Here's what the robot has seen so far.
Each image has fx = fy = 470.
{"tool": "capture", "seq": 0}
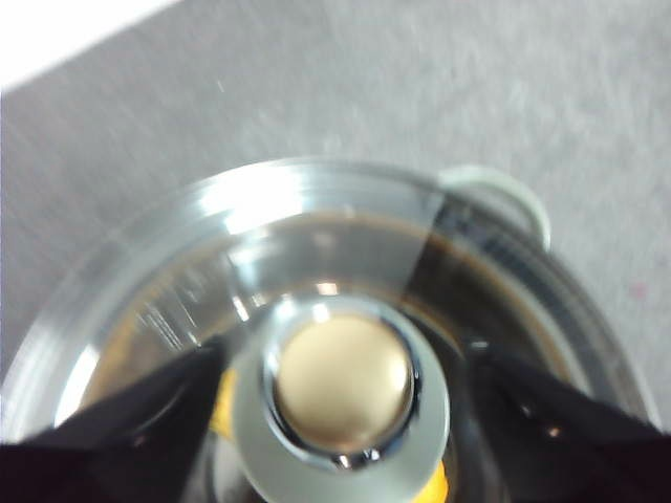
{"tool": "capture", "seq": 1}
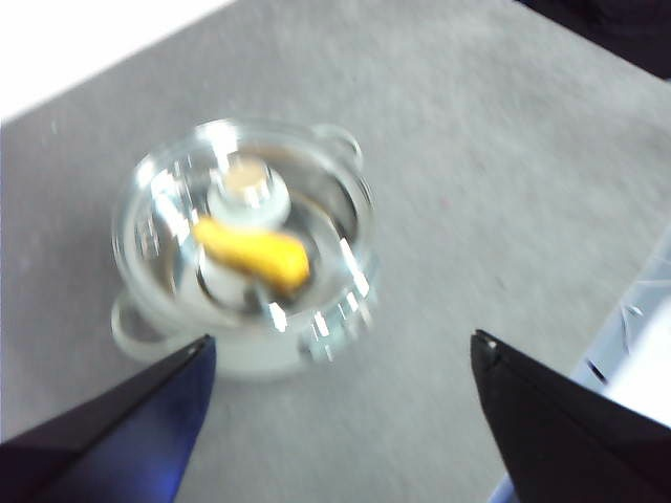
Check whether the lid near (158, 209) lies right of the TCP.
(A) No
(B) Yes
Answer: (A) No
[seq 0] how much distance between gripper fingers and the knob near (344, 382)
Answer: 0.9 cm
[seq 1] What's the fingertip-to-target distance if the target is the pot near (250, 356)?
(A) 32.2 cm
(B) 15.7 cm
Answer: (A) 32.2 cm
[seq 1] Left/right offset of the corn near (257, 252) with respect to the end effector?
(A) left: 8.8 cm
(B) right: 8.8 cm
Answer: (A) left: 8.8 cm
